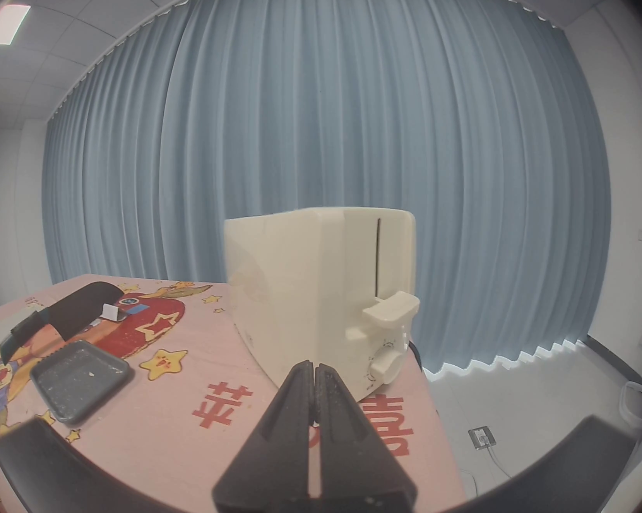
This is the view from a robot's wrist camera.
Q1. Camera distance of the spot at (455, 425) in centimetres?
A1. Approx. 65.3 cm.

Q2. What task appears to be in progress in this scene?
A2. Possibly operating a toaster with a gripper.

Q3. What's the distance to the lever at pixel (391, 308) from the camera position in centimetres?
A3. Approx. 12.9 cm.

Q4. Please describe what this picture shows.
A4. The picture shows a gripper facing a cream-coloured toaster on a table with a pink cartoon-patterned cover, in a room with long blue curtains.

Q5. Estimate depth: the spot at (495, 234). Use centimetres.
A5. Approx. 82.1 cm.

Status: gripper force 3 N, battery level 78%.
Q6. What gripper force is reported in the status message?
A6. 3 N.

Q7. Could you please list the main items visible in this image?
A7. A cream-coloured toaster, a small dark grey tray, a black object, a pink patterned tablecloth, blue curtains and a dark gripper are visible.

